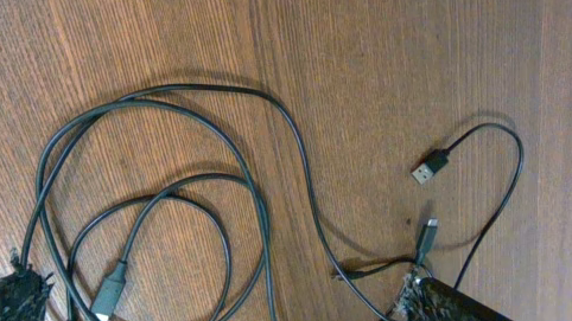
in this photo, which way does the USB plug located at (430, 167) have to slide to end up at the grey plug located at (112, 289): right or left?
left

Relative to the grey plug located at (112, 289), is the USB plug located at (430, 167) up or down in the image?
up

